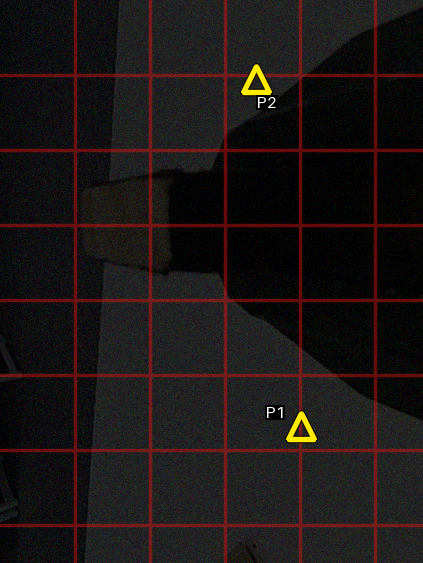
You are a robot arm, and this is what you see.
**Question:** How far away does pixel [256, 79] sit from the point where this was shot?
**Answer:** 9.7 inches.

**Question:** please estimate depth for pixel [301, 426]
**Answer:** 10.3 inches.

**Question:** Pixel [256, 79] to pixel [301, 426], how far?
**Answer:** 7.6 inches.

